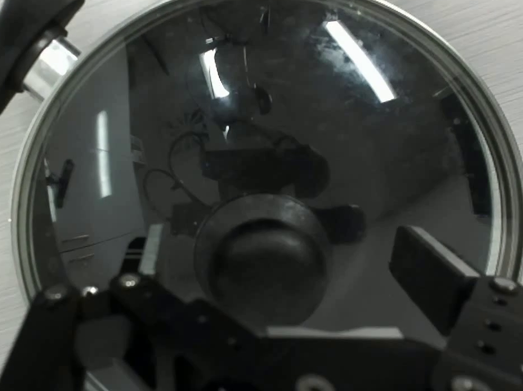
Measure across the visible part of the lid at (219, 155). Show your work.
Physical size: about 23.1 cm
Edge pixels: (26, 143), (522, 176)
Apparent size = sqrt((522 - 26)^2 + (176 - 143)^2) = 497 px
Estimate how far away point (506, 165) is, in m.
0.185
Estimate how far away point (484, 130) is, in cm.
18.7
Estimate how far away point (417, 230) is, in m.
0.150
